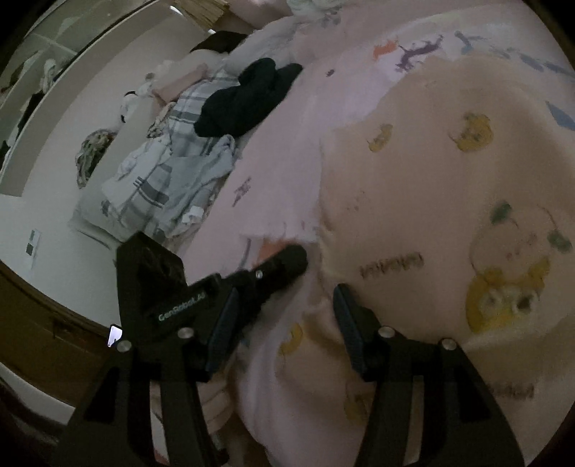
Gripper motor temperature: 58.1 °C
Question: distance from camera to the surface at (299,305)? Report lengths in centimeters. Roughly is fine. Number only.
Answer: 16

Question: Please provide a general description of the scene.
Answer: A black gripper is positioned over pale pink fabric printed with small motifs, part of which is raised in folds. Several pieces of clothing or cloth, including dark and plaid ones, lie in the background. A panel with a curved edge appears on the left.

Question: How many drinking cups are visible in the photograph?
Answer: None are visible.

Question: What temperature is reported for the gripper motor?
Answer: 58.1 °C

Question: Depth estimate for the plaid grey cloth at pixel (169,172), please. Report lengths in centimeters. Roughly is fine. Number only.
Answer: 59

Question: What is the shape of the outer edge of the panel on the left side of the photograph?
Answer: The outer edge of the panel is curved.

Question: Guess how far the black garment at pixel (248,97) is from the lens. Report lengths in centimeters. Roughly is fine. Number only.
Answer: 50

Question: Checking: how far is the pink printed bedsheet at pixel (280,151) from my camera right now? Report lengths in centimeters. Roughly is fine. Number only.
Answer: 33

